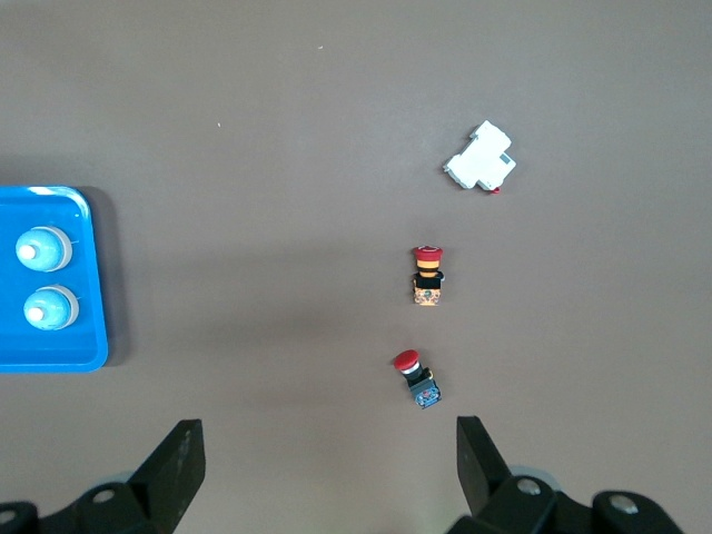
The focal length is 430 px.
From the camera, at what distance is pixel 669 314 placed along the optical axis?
60.1 cm

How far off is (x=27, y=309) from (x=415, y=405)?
55.9 cm

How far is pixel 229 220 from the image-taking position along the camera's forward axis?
23.51 inches

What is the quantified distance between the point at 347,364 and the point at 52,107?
53.8cm

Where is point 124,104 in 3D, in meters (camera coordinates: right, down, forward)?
(-0.315, -0.222, 0.573)

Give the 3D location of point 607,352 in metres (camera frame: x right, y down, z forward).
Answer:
(0.359, 0.120, 0.614)

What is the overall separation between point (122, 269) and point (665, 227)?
0.759 m

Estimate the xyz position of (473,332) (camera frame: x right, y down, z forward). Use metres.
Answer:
(0.164, 0.091, 0.616)

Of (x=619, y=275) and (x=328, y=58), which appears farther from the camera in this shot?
(x=619, y=275)

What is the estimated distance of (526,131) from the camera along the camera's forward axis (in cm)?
56.3

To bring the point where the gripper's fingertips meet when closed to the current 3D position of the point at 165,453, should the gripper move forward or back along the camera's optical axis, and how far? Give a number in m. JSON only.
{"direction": "back", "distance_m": 0.040}

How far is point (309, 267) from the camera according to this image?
60.6cm

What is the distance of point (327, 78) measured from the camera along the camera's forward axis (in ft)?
1.836

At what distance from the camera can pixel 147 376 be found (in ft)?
2.116

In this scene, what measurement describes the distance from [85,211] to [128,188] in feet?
0.205

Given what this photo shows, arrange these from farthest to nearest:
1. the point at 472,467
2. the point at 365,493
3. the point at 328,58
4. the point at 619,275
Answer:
1. the point at 365,493
2. the point at 619,275
3. the point at 328,58
4. the point at 472,467

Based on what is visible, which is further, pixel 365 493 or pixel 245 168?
pixel 365 493

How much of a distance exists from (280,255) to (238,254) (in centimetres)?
6.0

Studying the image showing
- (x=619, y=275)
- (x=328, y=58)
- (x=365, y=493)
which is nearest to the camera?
(x=328, y=58)

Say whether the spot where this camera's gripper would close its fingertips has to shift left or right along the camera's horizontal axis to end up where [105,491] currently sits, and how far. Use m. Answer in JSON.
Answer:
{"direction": "left", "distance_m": 0.051}

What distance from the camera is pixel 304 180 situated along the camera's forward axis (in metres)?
0.584

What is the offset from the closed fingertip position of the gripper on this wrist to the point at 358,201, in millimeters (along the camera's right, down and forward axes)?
(11, -151, 423)

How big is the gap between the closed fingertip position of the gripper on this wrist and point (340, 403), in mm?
499

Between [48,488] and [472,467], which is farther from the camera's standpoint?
[48,488]

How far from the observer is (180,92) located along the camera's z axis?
568 mm

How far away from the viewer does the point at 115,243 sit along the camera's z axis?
1.995ft

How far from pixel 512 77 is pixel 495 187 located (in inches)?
5.75
